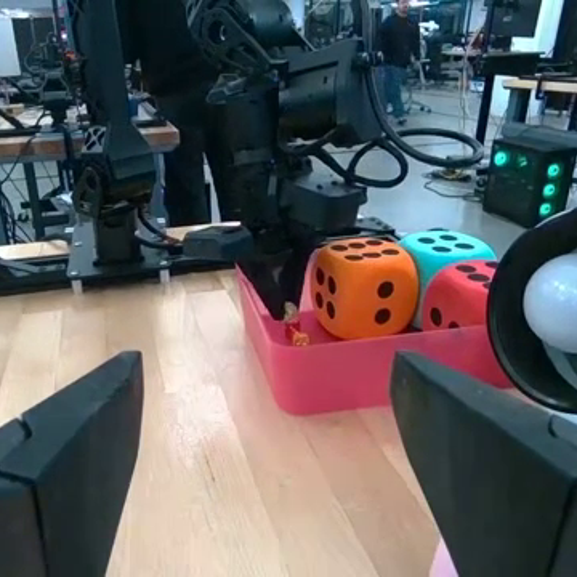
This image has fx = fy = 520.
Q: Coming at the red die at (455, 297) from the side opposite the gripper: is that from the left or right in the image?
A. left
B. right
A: B
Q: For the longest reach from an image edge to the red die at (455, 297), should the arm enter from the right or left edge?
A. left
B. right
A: A
